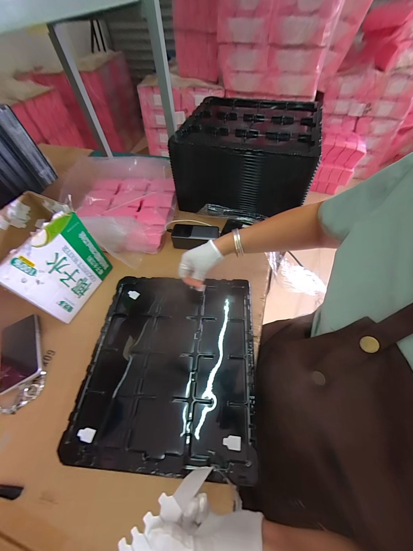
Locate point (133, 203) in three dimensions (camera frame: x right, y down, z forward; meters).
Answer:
(-0.236, -0.232, 0.676)

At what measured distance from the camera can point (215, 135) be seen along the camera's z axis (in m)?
0.565

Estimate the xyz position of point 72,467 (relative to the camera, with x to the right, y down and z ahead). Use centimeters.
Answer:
(-22.4, 32.1, 35.1)

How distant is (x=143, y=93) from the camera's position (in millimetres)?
1496

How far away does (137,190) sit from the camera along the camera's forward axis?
71.1cm

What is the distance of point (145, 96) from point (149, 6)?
1.196 metres

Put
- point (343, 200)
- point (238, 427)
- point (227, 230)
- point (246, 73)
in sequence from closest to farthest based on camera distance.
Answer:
1. point (343, 200)
2. point (238, 427)
3. point (227, 230)
4. point (246, 73)

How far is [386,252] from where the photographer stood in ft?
0.729

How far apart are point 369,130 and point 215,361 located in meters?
2.375

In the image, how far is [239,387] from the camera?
0.399m

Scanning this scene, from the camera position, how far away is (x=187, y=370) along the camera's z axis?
425 mm

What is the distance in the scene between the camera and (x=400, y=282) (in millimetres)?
210

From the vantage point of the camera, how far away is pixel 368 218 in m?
0.255

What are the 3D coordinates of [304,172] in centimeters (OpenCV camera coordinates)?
(23.0, -24.2, 49.6)

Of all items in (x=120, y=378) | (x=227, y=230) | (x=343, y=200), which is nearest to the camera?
(x=343, y=200)

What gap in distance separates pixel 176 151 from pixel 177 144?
0.019 meters

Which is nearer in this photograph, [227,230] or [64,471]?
[64,471]

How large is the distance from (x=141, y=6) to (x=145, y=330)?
798 millimetres

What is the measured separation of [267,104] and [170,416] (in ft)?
2.998

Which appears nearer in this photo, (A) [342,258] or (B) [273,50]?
(A) [342,258]

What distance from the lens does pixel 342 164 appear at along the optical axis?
5.877 feet

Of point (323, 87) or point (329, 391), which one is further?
point (323, 87)
